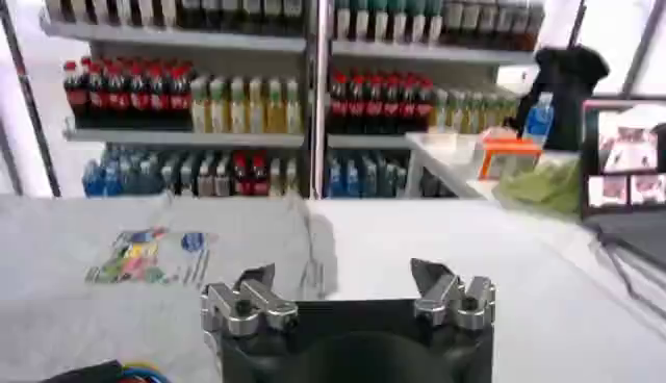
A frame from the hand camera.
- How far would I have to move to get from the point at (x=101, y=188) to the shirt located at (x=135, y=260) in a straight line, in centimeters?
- 112.0 centimeters or so.
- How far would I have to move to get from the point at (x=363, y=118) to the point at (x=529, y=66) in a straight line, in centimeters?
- 80.7 centimeters or so.
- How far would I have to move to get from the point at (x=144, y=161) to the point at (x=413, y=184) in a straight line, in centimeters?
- 108.1 centimeters or so.
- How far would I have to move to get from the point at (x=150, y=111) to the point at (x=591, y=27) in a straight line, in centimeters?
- 242.9 centimeters or so.
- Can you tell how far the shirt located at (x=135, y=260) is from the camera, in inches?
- The depth is 18.7 inches.
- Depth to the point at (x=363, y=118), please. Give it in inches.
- 56.1 inches from the camera.
